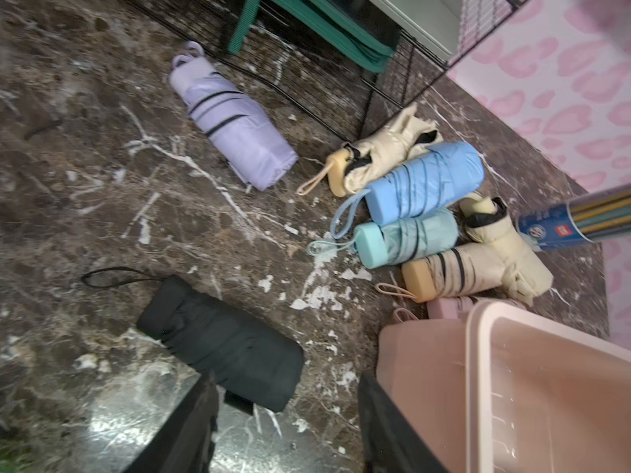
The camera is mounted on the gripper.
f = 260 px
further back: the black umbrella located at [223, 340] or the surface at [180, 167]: surface at [180, 167]
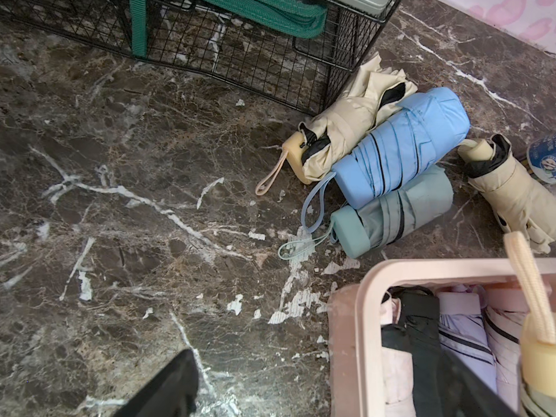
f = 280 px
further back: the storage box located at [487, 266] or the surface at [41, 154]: surface at [41, 154]
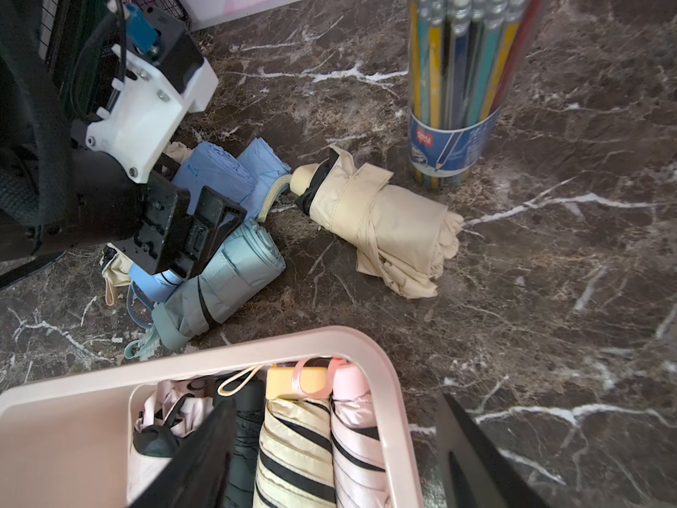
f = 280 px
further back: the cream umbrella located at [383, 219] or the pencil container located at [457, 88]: cream umbrella
